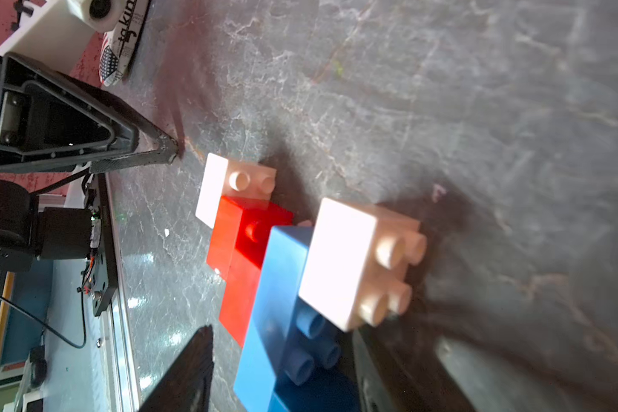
Q: Do you need to move left to be aligned with the red lego brick at (244, 273)? Answer yes or no.
A: yes
Q: How far should the hand move laterally to line up with the small blue brick at (289, 345)?
A: 0.003m to the right
Q: Forward gap along the tool axis between gripper tips and the red lego brick at (244, 273)?
A: 0.027m
Q: Report the red lego brick at (244, 273)'s offset above or below the gripper's aim line in the gripper's frame.
A: 0.005m up
